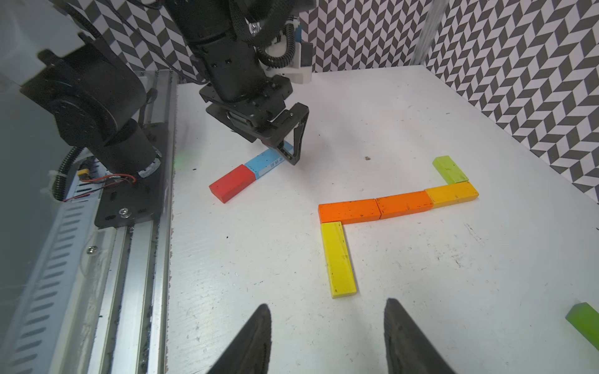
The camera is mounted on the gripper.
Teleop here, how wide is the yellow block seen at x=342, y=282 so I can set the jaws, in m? 0.029
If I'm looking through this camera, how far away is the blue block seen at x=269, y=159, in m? 0.356
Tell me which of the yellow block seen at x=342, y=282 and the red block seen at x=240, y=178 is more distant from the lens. red block
